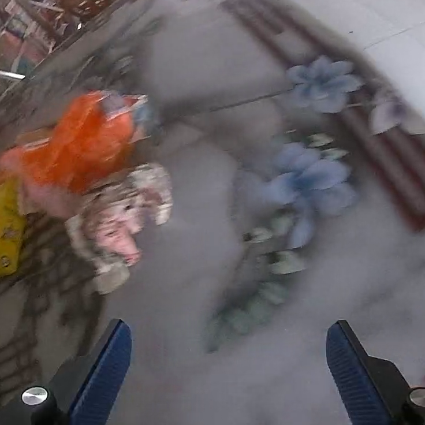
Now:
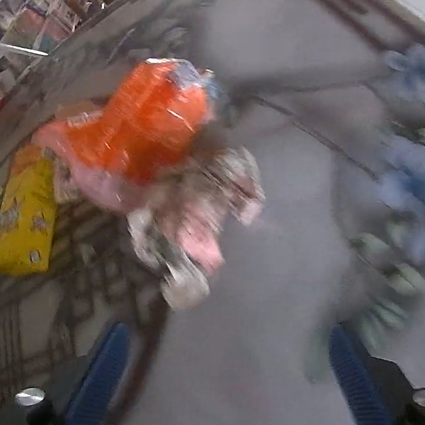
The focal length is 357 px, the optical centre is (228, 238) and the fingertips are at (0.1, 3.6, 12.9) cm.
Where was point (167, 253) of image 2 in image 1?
[95, 250]
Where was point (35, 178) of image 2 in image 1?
[6, 194]
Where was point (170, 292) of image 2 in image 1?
[100, 282]
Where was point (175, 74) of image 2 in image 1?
[103, 105]
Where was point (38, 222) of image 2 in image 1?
[8, 232]
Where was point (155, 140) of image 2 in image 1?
[89, 160]
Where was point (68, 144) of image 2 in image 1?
[23, 166]
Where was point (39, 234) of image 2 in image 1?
[9, 242]
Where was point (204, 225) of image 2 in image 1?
[121, 227]
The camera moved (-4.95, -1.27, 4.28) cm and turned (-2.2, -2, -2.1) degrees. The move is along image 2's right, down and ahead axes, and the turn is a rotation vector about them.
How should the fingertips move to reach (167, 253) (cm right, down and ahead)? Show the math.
Same point in image 1: (95, 250)
Lens distortion: too large to triangulate
Depth ≈ 18.6 cm
Right of the camera = (x − centre x) × depth ÷ focal length = (167 − 228) × 18.6 ÷ 357 = -3.2 cm
Down from the camera = (y − centre y) × depth ÷ focal length = (253 − 238) × 18.6 ÷ 357 = 0.8 cm
From the fingertips = (right, down, depth) − fingertips = (-3.2, 0.8, 18.6) − (0.1, 3.6, 12.9) = (-3.3, -2.8, 5.7) cm
Between the fingers? no
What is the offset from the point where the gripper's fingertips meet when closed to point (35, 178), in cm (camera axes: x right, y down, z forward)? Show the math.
Same point in image 1: (6, 194)
Lens distortion: too large to triangulate
Depth ≈ 29.5 cm
Right of the camera ≈ -18.1 cm
Down from the camera ≈ -5.6 cm
From the fingertips = (right, down, depth) − fingertips = (-18.1, -5.6, 29.5) − (0.1, 3.6, 12.9) = (-18.2, -9.2, 16.6) cm
Between the fingers? no
